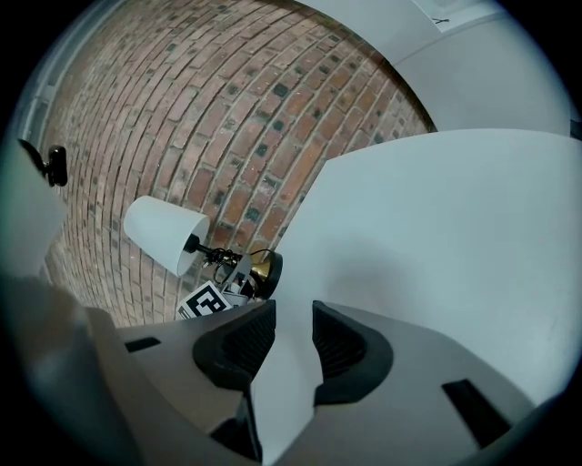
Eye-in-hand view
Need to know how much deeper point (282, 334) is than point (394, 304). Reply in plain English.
Estimated 117 millimeters.

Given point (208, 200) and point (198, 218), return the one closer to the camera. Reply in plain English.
I'd say point (198, 218).

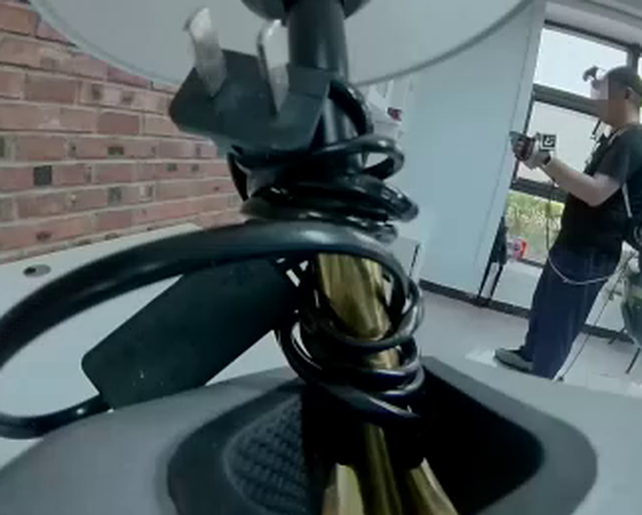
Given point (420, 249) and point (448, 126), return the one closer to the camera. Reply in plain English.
I'd say point (420, 249).

